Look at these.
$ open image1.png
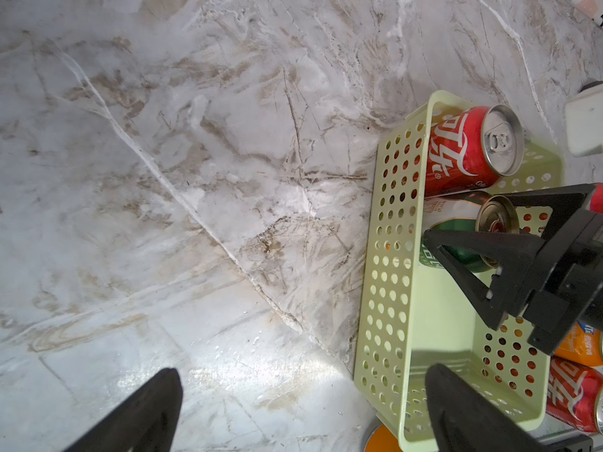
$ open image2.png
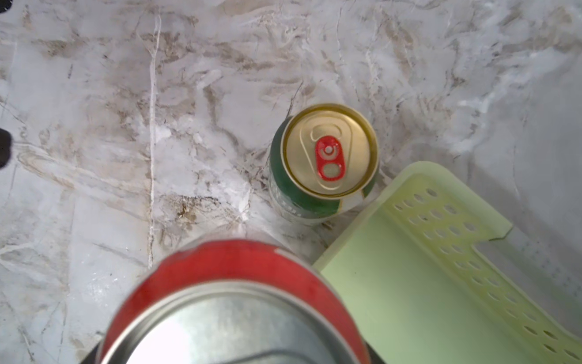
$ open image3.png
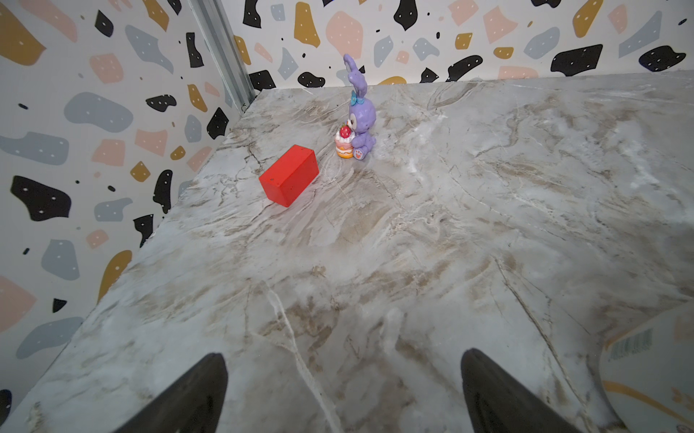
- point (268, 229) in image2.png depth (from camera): 27.6 centimeters
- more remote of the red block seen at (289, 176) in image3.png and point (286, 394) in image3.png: the red block seen at (289, 176) in image3.png
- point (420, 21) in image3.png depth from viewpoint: 33.4 centimeters
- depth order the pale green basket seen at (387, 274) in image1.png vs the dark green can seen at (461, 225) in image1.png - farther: the pale green basket
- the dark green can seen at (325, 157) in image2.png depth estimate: 17.6 centimeters
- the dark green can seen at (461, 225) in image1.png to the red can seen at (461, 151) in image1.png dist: 5.5 centimeters
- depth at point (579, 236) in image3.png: 18.8 centimeters
